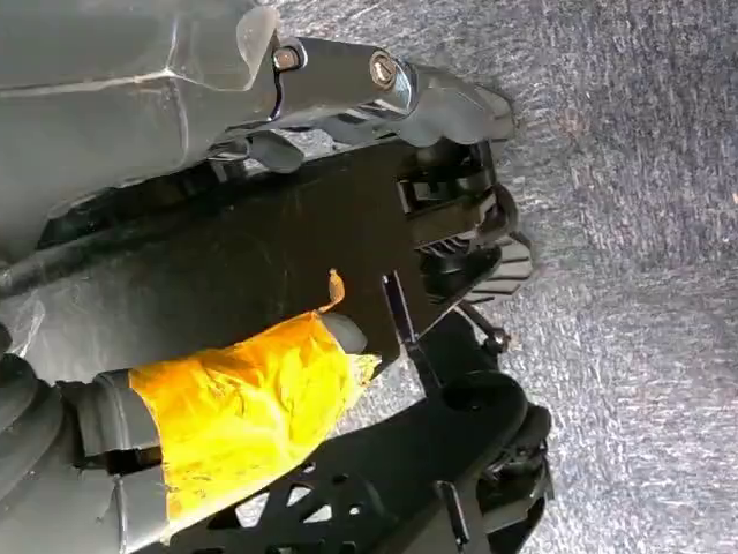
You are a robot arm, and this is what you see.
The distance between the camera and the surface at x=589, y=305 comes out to 39.0 centimeters.
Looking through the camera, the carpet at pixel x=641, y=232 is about 35.8 centimeters away.
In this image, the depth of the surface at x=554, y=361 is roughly 41.0 centimeters.
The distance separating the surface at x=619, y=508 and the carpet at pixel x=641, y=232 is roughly 22.7 centimeters.
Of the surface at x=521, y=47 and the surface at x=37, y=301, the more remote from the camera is the surface at x=521, y=47.
